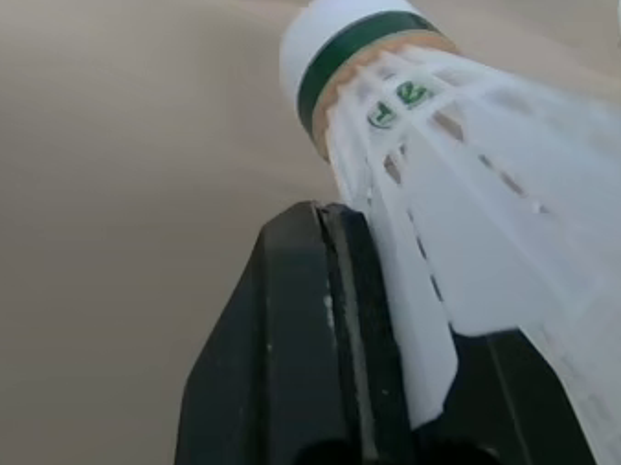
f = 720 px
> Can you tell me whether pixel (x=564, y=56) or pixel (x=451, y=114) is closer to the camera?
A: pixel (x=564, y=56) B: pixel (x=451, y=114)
B
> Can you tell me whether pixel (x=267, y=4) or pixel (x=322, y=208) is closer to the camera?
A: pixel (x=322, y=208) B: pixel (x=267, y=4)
A
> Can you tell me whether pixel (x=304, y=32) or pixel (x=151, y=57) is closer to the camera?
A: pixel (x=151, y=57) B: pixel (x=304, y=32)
B
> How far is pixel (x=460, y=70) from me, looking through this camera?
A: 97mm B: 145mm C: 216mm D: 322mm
A
